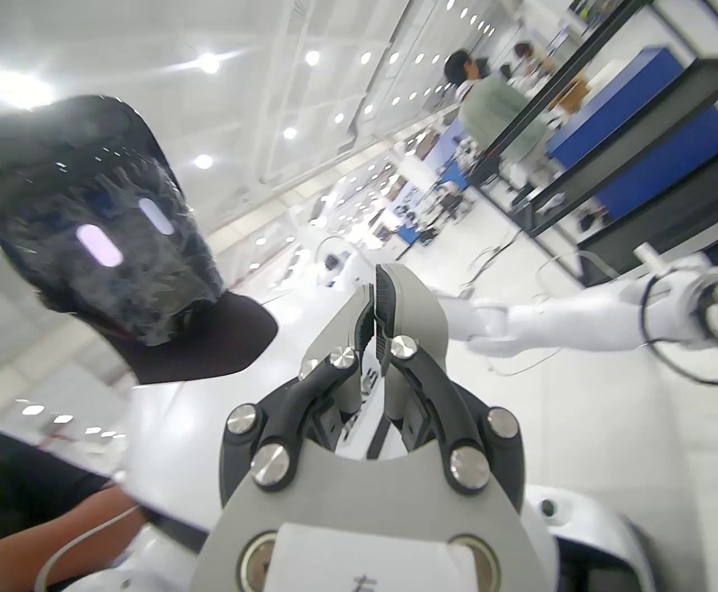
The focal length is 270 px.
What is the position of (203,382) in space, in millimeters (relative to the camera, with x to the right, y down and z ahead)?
(-161, 96, 249)

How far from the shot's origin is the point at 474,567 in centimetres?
4.5

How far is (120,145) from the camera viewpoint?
8.54 inches

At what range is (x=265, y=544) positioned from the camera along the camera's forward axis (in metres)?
0.049

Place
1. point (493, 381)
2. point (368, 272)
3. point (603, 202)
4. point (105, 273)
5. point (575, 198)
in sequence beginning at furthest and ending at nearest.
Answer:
1. point (493, 381)
2. point (603, 202)
3. point (575, 198)
4. point (368, 272)
5. point (105, 273)

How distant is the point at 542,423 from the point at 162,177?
1.635 m

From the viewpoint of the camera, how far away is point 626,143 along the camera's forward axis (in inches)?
38.30

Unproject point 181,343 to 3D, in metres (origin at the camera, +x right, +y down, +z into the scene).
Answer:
(-0.196, 0.063, 0.267)

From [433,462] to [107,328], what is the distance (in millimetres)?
321

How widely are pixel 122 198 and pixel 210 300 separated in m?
0.123

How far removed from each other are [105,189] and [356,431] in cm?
30.4

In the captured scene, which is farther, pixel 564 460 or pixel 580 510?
pixel 564 460

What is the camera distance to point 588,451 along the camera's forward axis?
998mm

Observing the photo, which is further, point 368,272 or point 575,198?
point 575,198

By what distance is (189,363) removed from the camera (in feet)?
0.869

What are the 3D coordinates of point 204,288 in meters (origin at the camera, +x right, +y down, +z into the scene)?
(-0.178, 0.006, 0.282)

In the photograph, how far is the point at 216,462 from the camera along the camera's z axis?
207 millimetres

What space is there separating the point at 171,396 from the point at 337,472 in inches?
10.82

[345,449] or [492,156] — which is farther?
[492,156]

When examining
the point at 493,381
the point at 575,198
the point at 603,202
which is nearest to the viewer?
the point at 575,198

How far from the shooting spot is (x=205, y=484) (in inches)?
7.88

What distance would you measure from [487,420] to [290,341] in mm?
236

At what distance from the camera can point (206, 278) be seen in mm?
285
